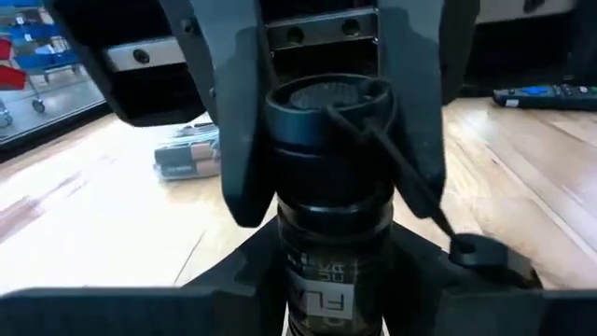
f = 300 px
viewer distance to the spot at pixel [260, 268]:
6.5 cm
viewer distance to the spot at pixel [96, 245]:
20.9 cm
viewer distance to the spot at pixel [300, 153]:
6.1 cm
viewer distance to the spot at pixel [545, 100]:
37.5 cm
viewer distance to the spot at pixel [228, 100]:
7.5 cm
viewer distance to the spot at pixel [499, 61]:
11.9 cm
